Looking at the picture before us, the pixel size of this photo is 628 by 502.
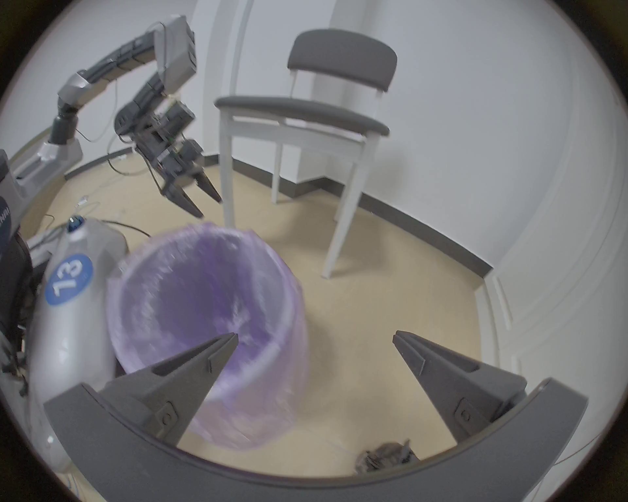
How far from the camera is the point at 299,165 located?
0.793 metres

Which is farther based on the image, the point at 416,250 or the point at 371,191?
the point at 371,191

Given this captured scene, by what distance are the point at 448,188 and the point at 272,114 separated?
859mm

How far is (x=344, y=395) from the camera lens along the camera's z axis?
29.3 centimetres

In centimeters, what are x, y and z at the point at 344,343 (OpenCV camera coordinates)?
(7.7, 22.8, 38.5)

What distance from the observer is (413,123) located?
0.625 metres

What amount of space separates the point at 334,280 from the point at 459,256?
0.805 m

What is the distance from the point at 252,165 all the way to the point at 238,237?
3.012ft

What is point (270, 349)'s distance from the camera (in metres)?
0.140

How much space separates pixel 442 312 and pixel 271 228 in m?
0.736

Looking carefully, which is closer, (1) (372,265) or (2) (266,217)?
(1) (372,265)

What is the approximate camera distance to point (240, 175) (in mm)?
1048

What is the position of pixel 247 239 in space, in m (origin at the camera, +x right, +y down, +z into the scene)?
(-0.102, -0.019, 0.249)

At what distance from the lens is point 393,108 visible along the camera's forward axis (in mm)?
633

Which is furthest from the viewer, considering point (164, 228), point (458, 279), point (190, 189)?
point (190, 189)

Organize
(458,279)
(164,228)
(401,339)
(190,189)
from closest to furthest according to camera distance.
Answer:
(401,339)
(164,228)
(458,279)
(190,189)

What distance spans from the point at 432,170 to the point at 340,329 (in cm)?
84.6

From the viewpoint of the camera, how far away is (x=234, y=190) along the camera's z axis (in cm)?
86.4

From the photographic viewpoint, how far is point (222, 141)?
1.085ft

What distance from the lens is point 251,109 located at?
263 mm

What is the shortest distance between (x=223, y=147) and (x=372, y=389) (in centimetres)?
66.8

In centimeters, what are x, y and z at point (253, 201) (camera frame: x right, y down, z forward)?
(-30.4, -25.6, 81.1)

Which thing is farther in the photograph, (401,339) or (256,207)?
(256,207)
